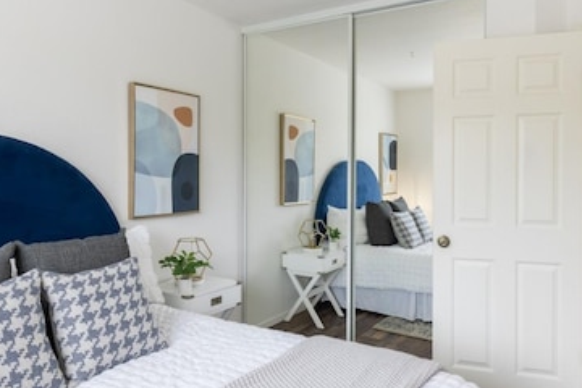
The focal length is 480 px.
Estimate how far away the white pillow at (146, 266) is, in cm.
240.6
